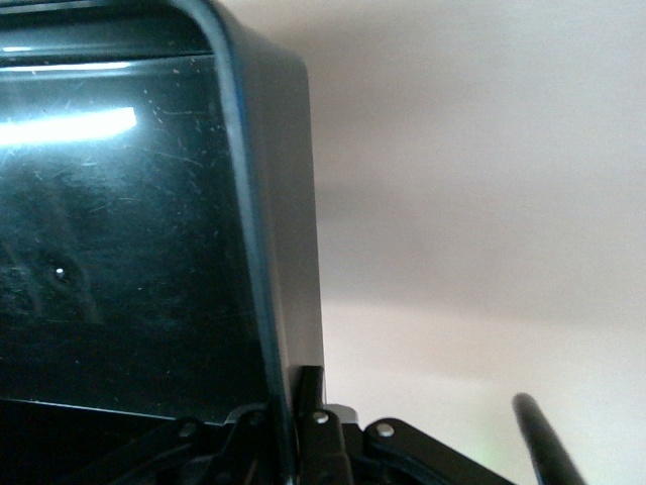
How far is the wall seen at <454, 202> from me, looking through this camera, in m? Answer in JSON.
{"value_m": 0.316}
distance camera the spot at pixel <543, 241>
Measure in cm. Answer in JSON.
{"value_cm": 31.4}
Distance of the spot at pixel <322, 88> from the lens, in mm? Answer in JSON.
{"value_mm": 294}
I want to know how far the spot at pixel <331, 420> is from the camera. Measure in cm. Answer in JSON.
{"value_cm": 11.6}
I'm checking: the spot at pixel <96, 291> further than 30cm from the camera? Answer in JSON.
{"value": false}
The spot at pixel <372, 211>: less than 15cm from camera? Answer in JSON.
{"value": false}
